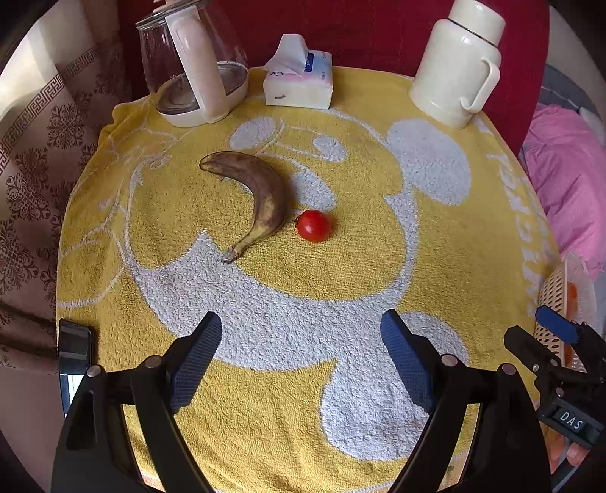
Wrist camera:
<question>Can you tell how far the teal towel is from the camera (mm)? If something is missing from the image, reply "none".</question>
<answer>none</answer>
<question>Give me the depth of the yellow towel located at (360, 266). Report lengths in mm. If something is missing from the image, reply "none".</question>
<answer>207</answer>
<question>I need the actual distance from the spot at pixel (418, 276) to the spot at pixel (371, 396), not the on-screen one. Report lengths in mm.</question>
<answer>120</answer>
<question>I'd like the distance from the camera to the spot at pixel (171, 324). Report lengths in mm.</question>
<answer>182</answer>
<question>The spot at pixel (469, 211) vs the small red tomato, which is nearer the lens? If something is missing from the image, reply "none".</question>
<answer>small red tomato</answer>
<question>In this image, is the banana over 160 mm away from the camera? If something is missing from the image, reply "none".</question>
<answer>yes</answer>
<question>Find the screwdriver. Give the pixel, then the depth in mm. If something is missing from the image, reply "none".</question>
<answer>none</answer>
